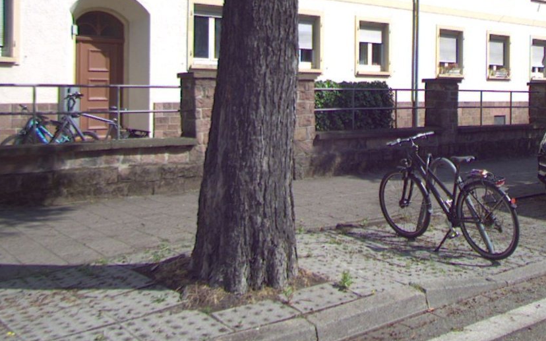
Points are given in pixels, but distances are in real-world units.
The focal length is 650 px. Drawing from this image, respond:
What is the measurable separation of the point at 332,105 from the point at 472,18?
41.2 ft

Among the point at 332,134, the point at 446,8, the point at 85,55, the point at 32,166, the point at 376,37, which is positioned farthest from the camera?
the point at 446,8

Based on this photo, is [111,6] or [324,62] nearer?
[111,6]

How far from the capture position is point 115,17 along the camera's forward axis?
15.4m

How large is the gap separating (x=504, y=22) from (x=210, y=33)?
475 inches

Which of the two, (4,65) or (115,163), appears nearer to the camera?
(115,163)

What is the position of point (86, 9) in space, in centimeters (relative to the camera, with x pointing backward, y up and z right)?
(-1481, 350, -418)

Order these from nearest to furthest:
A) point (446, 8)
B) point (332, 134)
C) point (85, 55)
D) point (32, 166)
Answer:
point (32, 166), point (332, 134), point (85, 55), point (446, 8)

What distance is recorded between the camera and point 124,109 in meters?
8.84

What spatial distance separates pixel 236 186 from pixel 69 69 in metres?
6.66

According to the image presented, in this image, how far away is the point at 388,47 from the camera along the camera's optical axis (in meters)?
19.6

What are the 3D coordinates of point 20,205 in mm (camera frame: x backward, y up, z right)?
(-7973, -365, -2914)

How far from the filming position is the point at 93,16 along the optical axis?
15.1 m

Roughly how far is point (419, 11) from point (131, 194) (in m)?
14.0

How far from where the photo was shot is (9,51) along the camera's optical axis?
44.5ft

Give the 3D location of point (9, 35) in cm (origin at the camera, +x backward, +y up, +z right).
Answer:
(-1351, 264, -530)

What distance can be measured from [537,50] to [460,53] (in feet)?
15.4

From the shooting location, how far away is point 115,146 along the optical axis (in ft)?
28.2

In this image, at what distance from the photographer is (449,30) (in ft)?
69.9

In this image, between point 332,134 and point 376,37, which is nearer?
point 332,134

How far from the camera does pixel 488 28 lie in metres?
22.2

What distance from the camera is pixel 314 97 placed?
11.2 meters

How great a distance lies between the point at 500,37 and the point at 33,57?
16.3m
